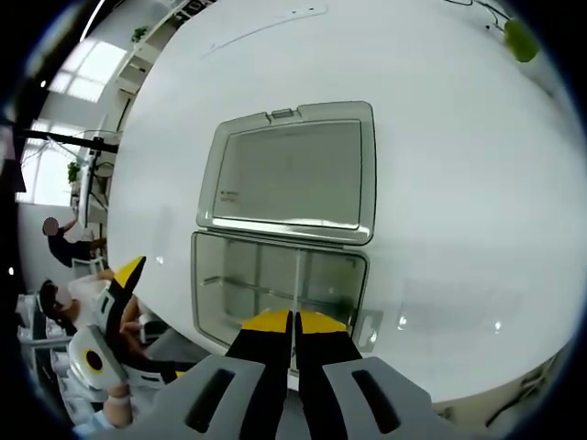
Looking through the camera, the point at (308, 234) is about 14 cm away.
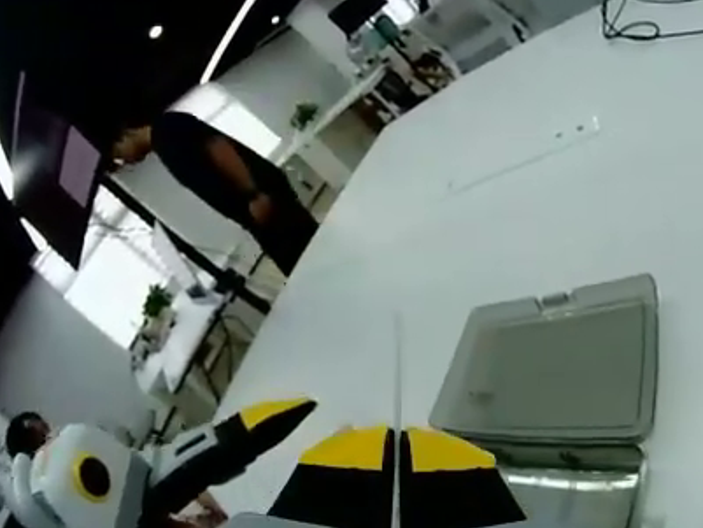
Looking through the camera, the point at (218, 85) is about 500 cm away.
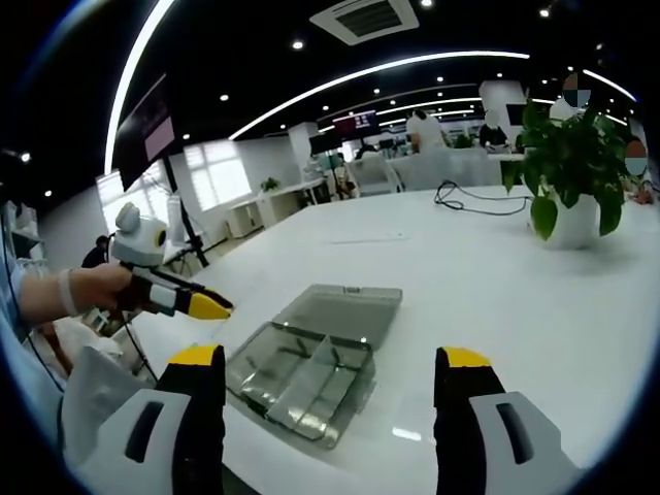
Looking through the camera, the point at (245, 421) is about 19 cm away.
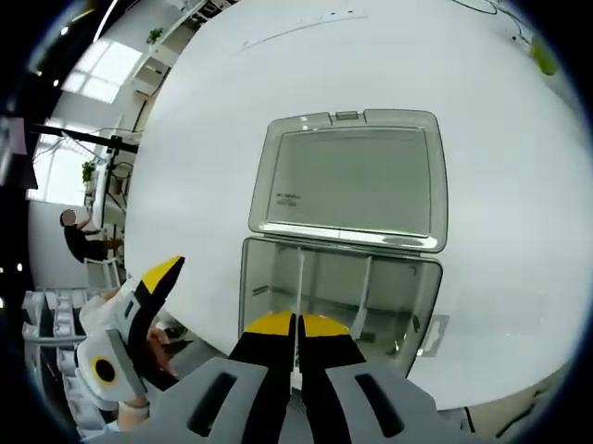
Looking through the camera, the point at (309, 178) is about 17 cm away.
